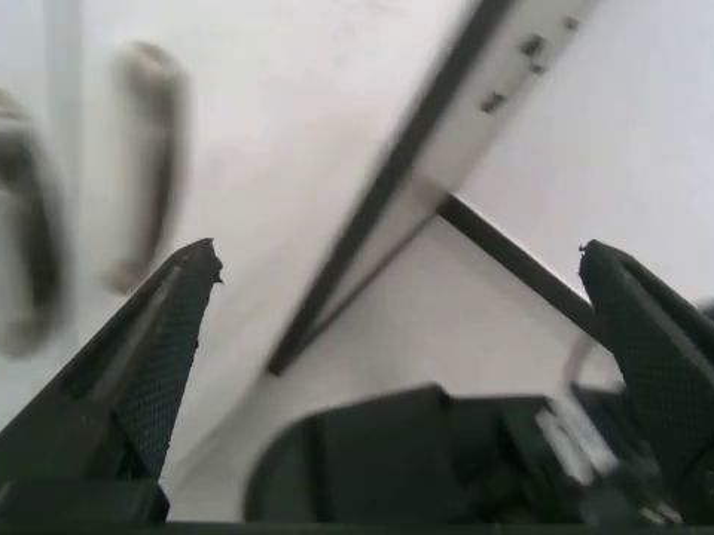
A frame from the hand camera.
Q1. i need the depth for the point at <693, 245>
Roughly is fine. Use a full sentence.
A1. The point at <693, 245> has a depth from the camera of 98 cm.

Q2. How far off is the point at <624, 146> from whoever took this picture? Roughly is fine. Use a full sentence.
A2. The depth of the point at <624, 146> is 96 cm.

Q3. Depth reading at the point at <589, 211>? Roughly is fine. Use a full sentence.
A3. The distance between the lens and the point at <589, 211> is 106 cm.

